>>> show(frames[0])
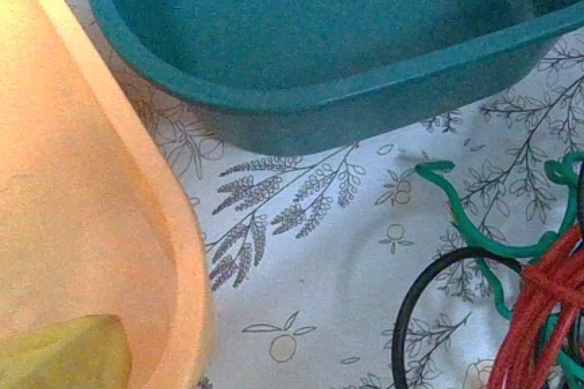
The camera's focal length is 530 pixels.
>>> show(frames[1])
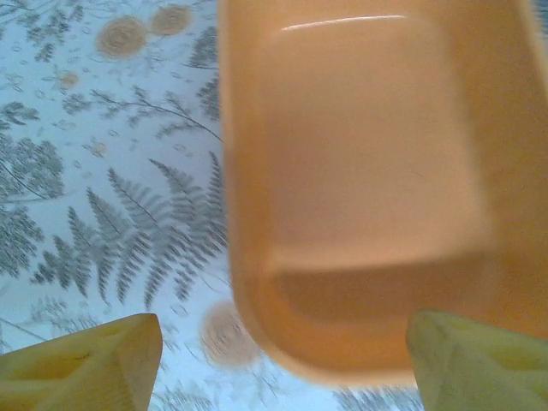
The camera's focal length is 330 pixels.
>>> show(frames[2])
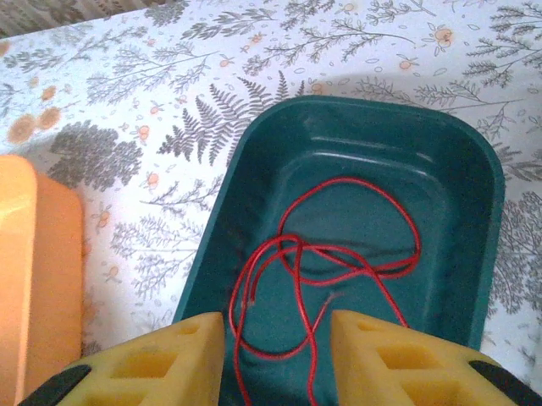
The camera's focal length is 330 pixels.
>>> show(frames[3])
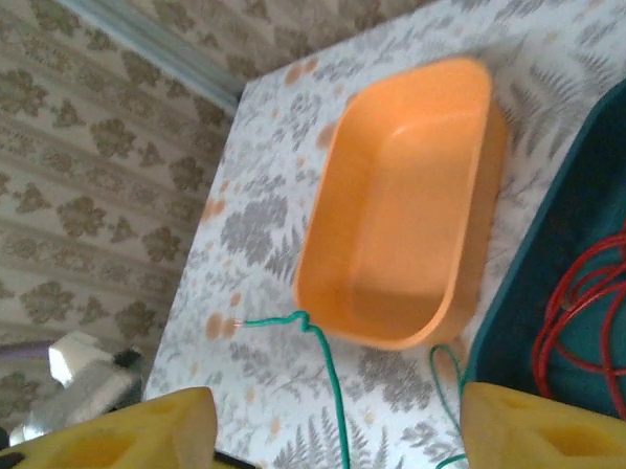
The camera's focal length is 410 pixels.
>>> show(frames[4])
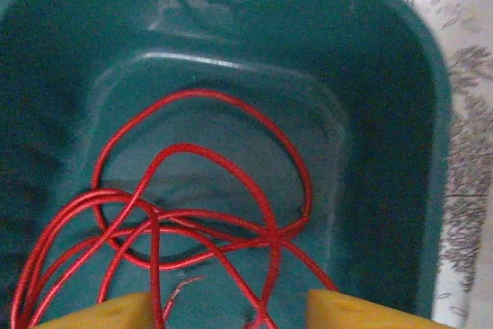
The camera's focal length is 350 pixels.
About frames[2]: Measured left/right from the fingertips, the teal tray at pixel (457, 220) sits thirteen centimetres right.
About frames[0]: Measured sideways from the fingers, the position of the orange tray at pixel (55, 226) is eleven centimetres left.
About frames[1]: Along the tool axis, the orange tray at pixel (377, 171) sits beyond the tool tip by fourteen centimetres.
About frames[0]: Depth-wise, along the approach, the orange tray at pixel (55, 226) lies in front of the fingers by seven centimetres.
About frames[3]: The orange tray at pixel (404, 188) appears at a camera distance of forty-one centimetres.
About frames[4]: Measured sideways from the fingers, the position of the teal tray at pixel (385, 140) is six centimetres right.
